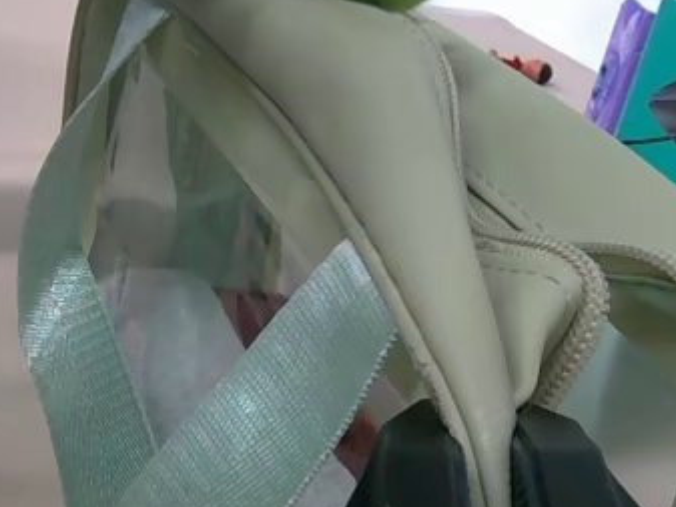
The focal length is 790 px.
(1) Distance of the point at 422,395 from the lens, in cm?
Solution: 9.2 cm
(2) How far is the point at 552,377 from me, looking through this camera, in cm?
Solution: 9.0 cm
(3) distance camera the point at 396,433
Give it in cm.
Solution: 8.2 cm
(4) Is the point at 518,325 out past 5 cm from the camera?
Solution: yes
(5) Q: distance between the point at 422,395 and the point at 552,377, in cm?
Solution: 1.5 cm
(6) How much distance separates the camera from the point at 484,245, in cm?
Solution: 10.9 cm
